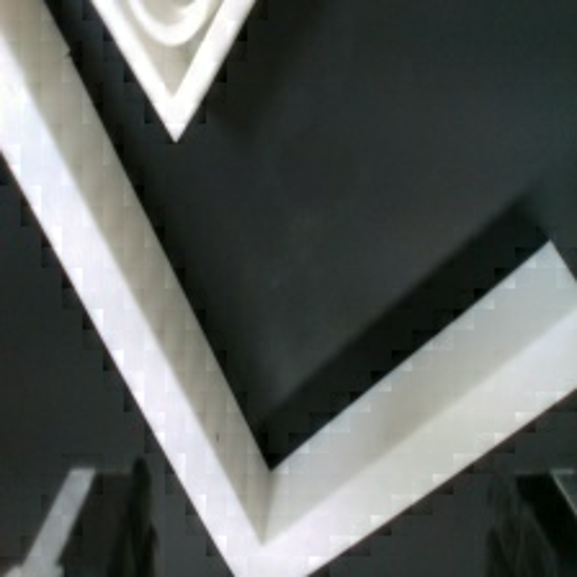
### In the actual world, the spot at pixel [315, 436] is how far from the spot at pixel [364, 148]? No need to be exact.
9 centimetres

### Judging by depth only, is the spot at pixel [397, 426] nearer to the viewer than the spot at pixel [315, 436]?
yes

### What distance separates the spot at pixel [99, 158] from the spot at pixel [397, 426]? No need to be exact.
14 centimetres

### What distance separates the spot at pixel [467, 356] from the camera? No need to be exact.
17 centimetres

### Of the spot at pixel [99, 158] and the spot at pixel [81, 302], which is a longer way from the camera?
the spot at pixel [81, 302]

